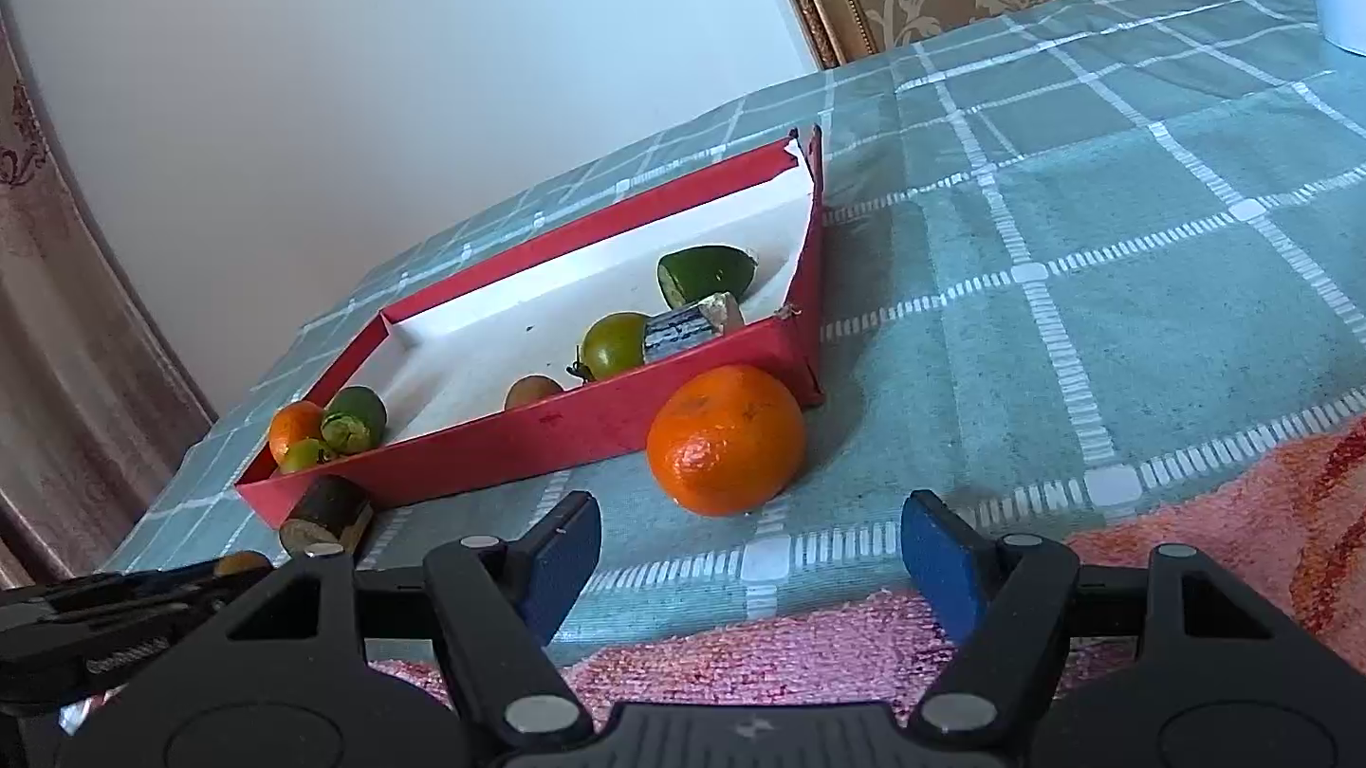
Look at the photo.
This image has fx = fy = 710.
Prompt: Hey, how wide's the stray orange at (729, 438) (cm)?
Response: 4.4

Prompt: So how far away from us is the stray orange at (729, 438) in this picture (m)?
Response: 0.187

